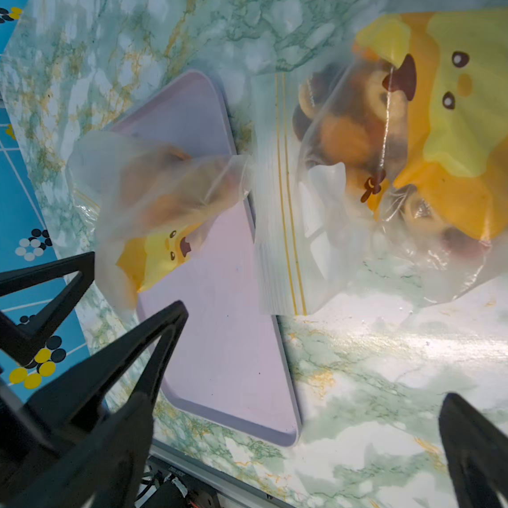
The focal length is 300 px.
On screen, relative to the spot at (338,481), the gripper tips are higher.
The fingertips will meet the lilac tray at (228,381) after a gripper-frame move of 7.6 cm to the left, 22.1 cm down and 19.4 cm forward.
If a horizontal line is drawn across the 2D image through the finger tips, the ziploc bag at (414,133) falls above it.
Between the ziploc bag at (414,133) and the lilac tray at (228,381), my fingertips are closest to the ziploc bag.
